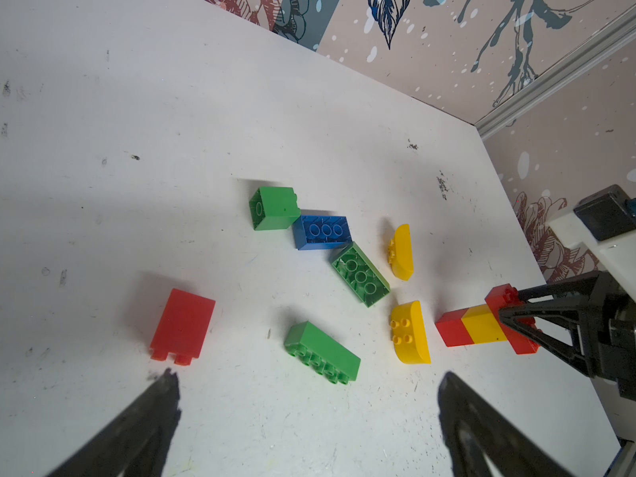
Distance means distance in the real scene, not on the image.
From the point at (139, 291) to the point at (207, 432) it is 110 mm.
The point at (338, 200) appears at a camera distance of 356 mm.
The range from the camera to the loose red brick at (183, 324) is 182 mm.
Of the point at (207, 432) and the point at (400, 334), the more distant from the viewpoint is the point at (400, 334).
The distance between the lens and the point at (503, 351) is 437 mm.
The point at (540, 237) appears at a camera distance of 686 mm.
